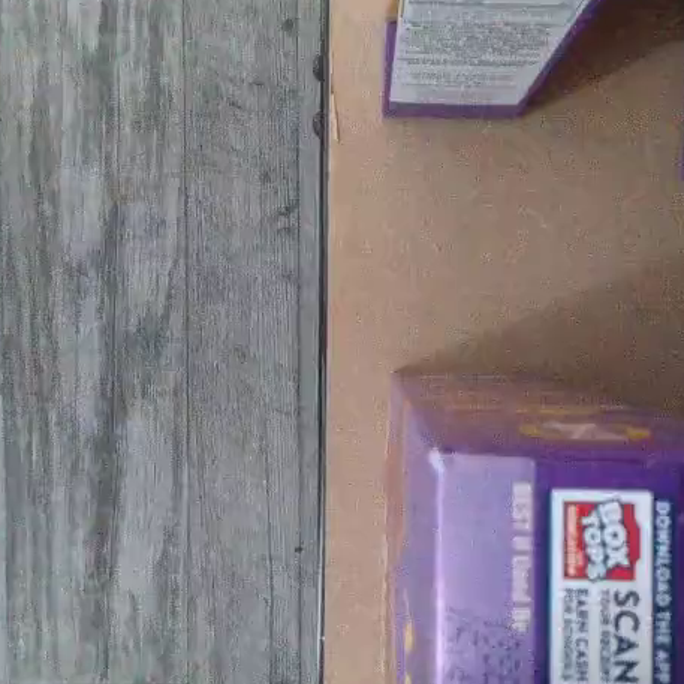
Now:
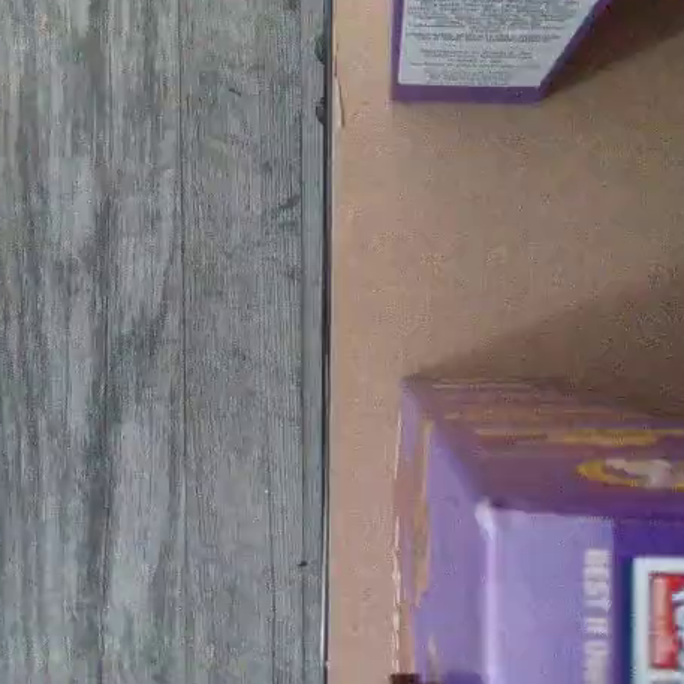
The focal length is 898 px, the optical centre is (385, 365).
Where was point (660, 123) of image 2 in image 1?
[630, 138]
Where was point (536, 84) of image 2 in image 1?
[515, 103]
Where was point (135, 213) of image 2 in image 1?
[141, 219]
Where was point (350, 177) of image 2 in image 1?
[346, 186]
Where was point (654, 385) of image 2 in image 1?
[626, 379]
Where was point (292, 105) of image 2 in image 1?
[290, 119]
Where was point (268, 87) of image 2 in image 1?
[267, 102]
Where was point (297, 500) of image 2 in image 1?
[293, 490]
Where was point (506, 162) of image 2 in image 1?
[489, 173]
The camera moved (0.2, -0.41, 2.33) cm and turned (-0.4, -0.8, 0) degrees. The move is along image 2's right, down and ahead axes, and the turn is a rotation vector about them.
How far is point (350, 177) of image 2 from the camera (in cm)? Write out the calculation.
Match in image 1: (346, 186)
Lens distortion: small
Corrected for the turn = (346, 186) rotated by (0.4, 0.8, 0) degrees = (359, 180)
Disparity in x = 359 - 350 = 9 px, too small to triangulate
Estimated depth: about 29.0 cm
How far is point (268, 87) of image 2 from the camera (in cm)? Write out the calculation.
Match in image 1: (267, 102)
Lens distortion: small
Corrected for the turn = (267, 102) rotated by (0.4, 0.8, 0) degrees = (280, 96)
Disparity in x = 280 - 268 = 12 px
Pixels from centre = 280 - 385 = -105 px
Depth = (focal length * move right - pixels from centre * move ahead) / disparity = (898 * 0.2 - (-105) * 2.33) / 12 = (179.6 - (-244.65)) / 12 = 424.25 / 12 = 35.4 cm
